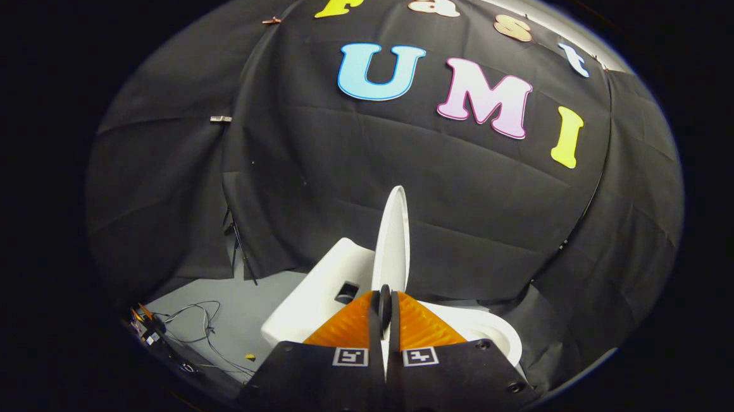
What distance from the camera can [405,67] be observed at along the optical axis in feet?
2.087

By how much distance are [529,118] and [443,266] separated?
937mm

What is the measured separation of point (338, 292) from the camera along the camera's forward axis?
0.406 metres

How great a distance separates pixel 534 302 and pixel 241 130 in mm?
2101

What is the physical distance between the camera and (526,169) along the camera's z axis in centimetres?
66.7

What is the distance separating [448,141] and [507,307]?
1.452 metres

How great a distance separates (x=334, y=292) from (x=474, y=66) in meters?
1.035

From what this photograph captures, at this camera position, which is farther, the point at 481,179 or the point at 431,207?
the point at 431,207

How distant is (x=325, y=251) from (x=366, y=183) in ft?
1.694

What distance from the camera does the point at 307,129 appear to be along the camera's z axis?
83.0 centimetres

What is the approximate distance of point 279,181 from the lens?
970 millimetres

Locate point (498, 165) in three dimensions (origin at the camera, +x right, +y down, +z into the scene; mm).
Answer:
(539, -193, 702)

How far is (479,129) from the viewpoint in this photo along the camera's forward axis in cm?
66.9

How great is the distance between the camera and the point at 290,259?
3.965 feet

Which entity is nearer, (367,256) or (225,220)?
(367,256)

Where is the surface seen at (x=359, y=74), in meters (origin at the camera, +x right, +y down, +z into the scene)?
(-0.051, -0.633, 0.686)

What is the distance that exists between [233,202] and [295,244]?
1.521ft

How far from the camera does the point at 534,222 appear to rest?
0.734 m

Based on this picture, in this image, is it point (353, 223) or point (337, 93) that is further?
point (353, 223)

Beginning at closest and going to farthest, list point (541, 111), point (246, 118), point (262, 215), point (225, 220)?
point (541, 111), point (246, 118), point (225, 220), point (262, 215)

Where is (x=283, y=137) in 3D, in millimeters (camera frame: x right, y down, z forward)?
(-405, -371, 866)

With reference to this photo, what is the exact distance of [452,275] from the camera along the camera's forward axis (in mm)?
975

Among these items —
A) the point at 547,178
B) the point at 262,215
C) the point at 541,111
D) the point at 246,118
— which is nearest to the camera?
the point at 541,111
